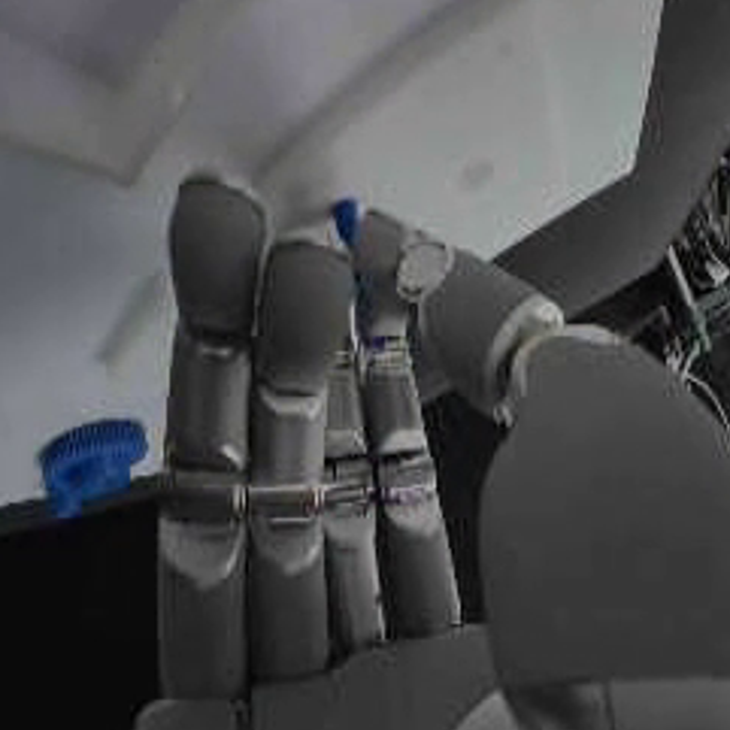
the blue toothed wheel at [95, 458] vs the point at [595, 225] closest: blue toothed wheel at [95, 458]
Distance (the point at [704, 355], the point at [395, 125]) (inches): 52.8
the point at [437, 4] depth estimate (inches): 3.3
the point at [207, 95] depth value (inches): 3.4
